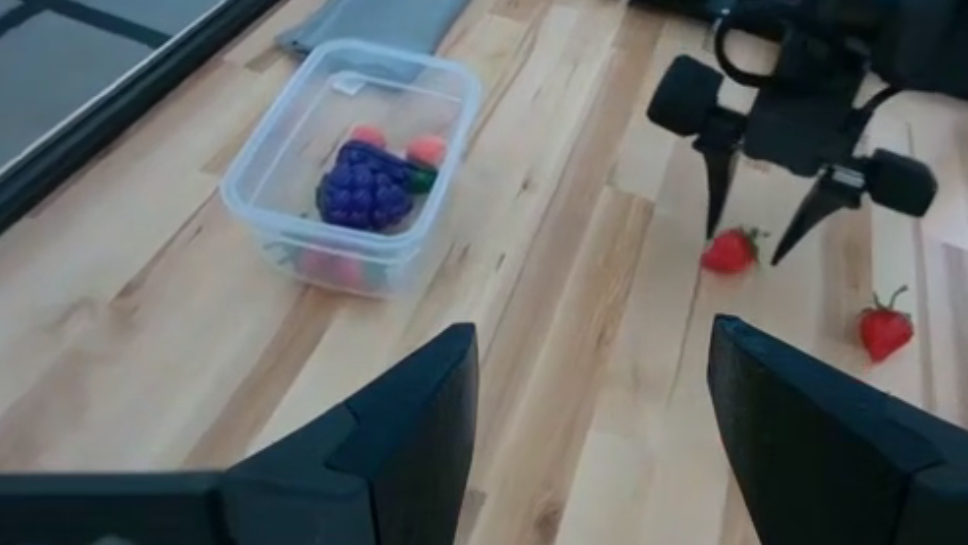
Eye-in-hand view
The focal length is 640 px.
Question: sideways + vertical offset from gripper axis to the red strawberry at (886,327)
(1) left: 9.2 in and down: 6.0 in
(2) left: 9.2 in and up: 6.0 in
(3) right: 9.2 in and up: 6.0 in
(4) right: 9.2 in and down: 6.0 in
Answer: (4)

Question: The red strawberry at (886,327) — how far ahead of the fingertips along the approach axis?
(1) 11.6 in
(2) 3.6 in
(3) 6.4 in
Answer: (1)

